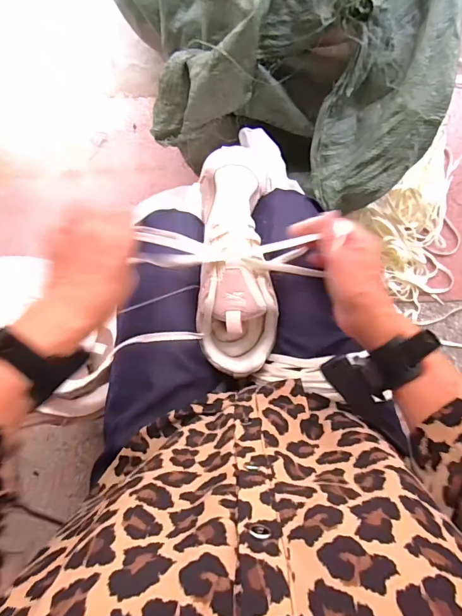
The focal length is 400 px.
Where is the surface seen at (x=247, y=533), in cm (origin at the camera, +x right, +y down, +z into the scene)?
(0.9, 11.8, 20.9)

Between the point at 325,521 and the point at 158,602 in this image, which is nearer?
the point at 158,602

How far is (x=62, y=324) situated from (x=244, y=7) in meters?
0.526

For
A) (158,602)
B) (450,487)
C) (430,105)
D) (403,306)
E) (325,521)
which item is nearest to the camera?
(158,602)

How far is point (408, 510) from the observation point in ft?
0.722

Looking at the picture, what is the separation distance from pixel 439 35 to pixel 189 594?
744mm

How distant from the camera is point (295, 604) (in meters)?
0.168

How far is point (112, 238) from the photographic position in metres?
0.328

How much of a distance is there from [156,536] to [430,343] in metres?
0.248

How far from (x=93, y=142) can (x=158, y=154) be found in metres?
0.155

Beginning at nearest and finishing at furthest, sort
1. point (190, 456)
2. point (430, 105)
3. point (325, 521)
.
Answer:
point (325, 521)
point (190, 456)
point (430, 105)

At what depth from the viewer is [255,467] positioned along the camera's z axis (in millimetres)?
283

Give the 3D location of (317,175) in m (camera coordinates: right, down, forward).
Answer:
(0.148, -0.228, 0.683)

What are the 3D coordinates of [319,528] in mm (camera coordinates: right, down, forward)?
(45, 113, 203)

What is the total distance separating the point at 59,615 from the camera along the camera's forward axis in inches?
6.89

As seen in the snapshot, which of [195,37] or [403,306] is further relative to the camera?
[403,306]

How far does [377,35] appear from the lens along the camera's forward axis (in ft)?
1.914

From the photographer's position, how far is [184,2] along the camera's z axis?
0.640 metres

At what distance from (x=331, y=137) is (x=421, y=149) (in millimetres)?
146

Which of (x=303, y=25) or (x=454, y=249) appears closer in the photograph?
(x=303, y=25)

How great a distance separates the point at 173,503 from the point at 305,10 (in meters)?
0.706

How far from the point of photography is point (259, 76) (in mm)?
665

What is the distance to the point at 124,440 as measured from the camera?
1.330 feet
